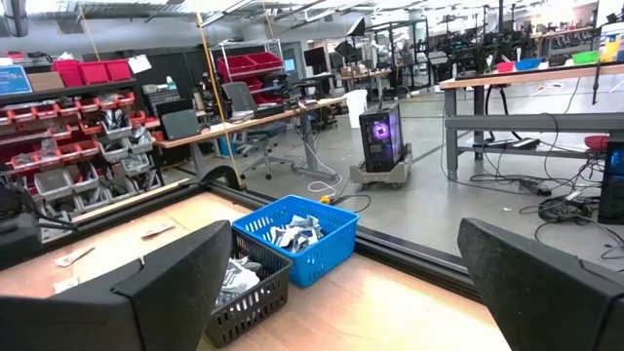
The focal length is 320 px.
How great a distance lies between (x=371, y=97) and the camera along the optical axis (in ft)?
14.004

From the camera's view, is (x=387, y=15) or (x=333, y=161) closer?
(x=333, y=161)

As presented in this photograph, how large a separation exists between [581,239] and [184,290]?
6.530ft

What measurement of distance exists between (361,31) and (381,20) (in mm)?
511

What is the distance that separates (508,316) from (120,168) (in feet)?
8.982

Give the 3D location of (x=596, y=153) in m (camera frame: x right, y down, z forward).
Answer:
(1.672, -0.138, 1.847)

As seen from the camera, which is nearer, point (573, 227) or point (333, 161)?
point (573, 227)

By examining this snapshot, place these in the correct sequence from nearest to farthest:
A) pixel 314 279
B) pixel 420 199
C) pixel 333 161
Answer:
pixel 314 279, pixel 420 199, pixel 333 161

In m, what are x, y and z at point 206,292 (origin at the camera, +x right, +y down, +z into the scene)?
(-0.030, 0.032, 0.087)

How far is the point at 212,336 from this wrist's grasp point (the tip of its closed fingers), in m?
0.264

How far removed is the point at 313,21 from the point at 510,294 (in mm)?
4482

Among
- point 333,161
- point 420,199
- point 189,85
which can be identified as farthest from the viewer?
point 189,85

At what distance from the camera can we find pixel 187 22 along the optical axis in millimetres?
4064

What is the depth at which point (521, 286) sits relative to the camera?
0.078 metres

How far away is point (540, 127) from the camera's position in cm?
166.5

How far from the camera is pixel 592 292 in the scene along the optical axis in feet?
0.197

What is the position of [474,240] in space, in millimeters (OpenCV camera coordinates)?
(49, 19, 96)

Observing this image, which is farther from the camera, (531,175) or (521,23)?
(521,23)

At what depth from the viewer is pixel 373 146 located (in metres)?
2.469

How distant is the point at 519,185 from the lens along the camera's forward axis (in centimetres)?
215.3

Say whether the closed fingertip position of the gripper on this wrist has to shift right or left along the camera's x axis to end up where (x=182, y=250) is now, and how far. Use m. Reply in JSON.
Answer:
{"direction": "left", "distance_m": 0.043}

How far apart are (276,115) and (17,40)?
10.081ft

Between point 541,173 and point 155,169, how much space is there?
9.661 feet

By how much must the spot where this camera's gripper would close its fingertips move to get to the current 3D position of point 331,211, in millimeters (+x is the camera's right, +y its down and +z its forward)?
(16, 31, 347)

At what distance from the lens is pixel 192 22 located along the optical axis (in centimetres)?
409.0

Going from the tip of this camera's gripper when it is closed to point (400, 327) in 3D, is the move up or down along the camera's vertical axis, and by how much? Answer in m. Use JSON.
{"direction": "down", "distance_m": 0.128}

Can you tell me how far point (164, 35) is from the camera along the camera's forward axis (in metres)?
3.973
